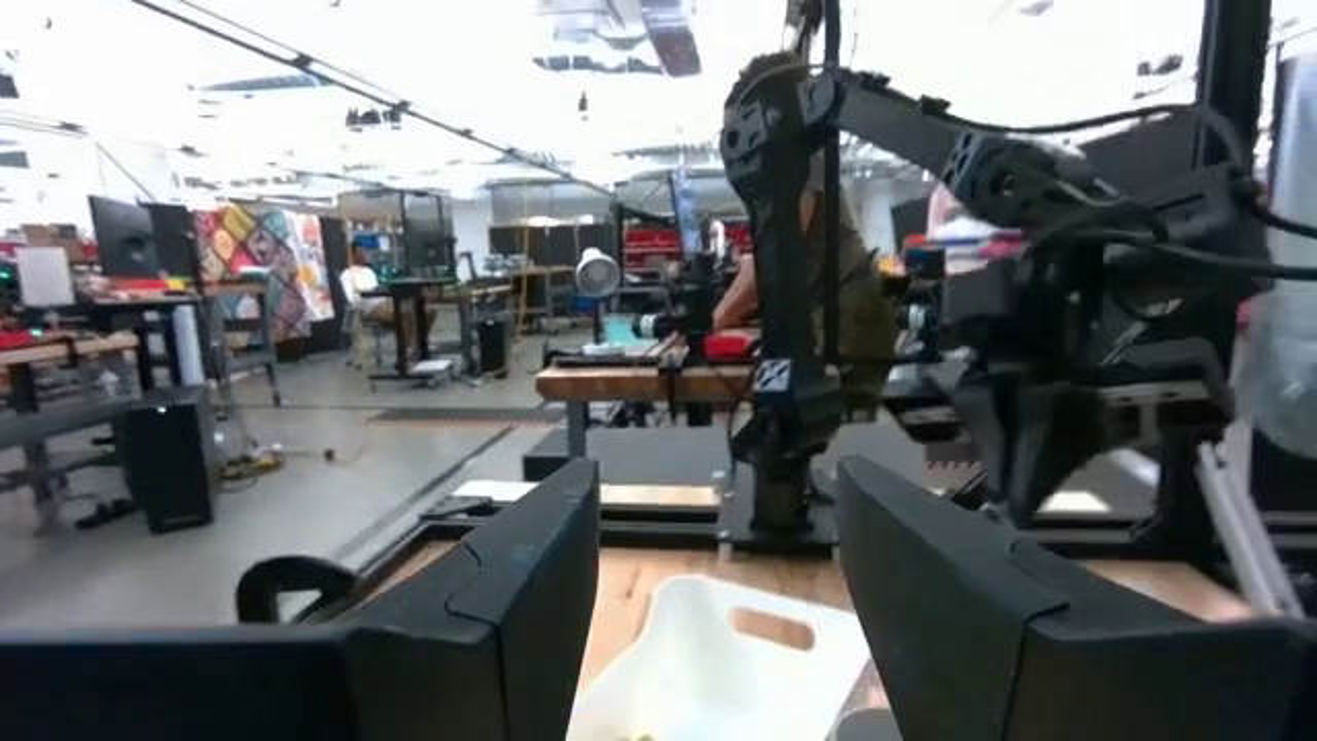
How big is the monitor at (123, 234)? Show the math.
Actual size ≈ 39.0 cm
Edges: (119, 202), (130, 276)
Size in pixels = √((130 - 119)² + (276 - 202)²) = 75 px
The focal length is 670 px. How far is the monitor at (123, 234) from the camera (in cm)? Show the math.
Depth = focal length × actual size / size in pixels = 670 × 39.0 / 75 = 348.4 cm
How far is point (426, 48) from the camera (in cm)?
492.0
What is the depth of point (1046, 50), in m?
4.472
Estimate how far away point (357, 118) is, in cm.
545.1
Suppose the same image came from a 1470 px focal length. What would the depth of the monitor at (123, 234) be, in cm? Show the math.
Depth = focal length × actual size / size in pixels = 1470 × 39.0 / 75 = 764.4 cm
